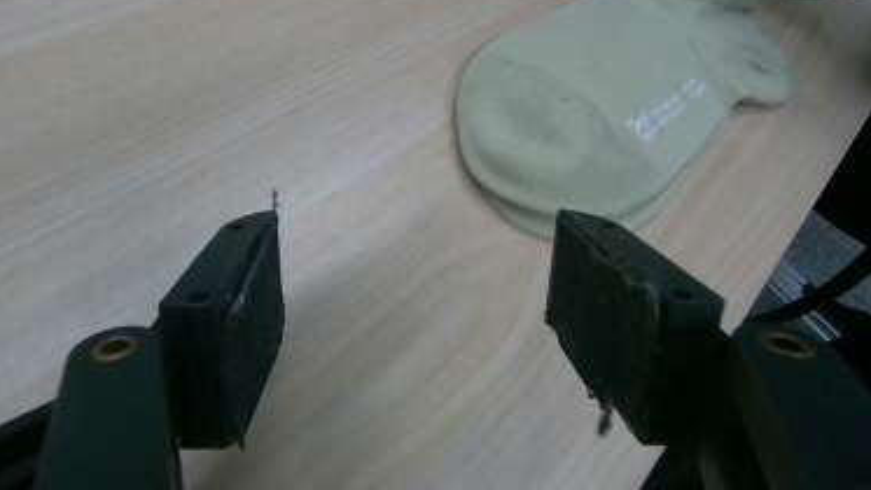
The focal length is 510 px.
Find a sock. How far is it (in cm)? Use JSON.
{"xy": [598, 92], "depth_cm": 19.7}
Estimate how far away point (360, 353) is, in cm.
12.5
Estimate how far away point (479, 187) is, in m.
0.160
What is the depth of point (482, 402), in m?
0.129
